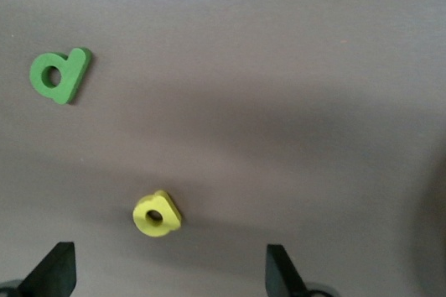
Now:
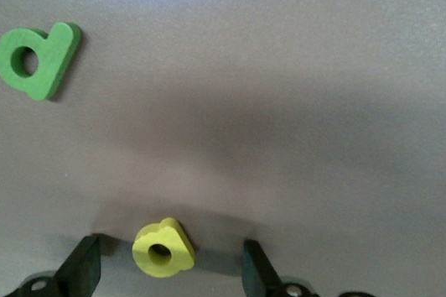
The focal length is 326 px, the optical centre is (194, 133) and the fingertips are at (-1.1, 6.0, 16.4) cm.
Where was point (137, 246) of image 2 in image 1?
[136, 212]
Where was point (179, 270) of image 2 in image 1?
[170, 230]
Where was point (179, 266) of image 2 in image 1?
[169, 227]
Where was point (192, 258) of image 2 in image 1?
[179, 221]
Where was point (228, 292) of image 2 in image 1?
[209, 248]
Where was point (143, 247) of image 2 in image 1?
[141, 212]
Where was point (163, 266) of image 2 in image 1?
[156, 227]
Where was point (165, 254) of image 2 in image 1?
[158, 218]
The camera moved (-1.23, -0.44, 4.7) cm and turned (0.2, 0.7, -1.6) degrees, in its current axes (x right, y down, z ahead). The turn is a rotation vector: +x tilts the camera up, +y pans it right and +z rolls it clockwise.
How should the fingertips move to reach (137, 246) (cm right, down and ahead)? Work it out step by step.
Match in image 1: (136, 212)
Lens distortion: small
With the camera's turn undone = (136, 212) rotated by (-0.2, -0.7, 1.6) degrees = (130, 212)
Shift in y = 212 - 246 = -34 px
Pixels from centre = 212 - 133 = 79 px
Depth = (focal length * move down - pixels from centre * move ahead) / shift = (326 * (-0.44) - 79 * 4.7) / (-34) = (-143.44 - 371.3) / (-34) = -514.74 / (-34) = 15.1 cm
Right of the camera = (x - centre x) * depth / focal length = (137 - 194) * 15.1 / 326 = -2.6 cm
Down from the camera = (y - centre y) * depth / focal length = (246 - 133) * 15.1 / 326 = 5.2 cm
Offset = (right, down, depth) - fingertips = (-2.6, 5.2, 15.1) - (-1.1, 6.0, 16.4) = (-1.5, -0.8, -1.3) cm
Is that point where the fingertips would close? yes
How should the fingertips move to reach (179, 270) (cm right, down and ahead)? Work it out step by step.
Match in image 1: (170, 230)
Lens distortion: small
With the camera's turn undone = (170, 230) rotated by (-0.2, -0.7, 1.6) degrees = (163, 231)
Shift in y = 231 - 270 = -39 px
Pixels from centre = 231 - 133 = 98 px
Depth = (focal length * move down - pixels from centre * move ahead) / shift = (326 * (-0.44) - 98 * 4.7) / (-39) = (-143.44 - 460.6) / (-39) = -604.04 / (-39) = 15.5 cm
Right of the camera = (x - centre x) * depth / focal length = (179 - 194) * 15.5 / 326 = -0.7 cm
Down from the camera = (y - centre y) * depth / focal length = (270 - 133) * 15.5 / 326 = 6.5 cm
Offset = (right, down, depth) - fingertips = (-0.7, 6.5, 15.5) - (-1.1, 6.0, 16.4) = (0.4, 0.5, -0.9) cm
Is that point where the fingertips would close? yes
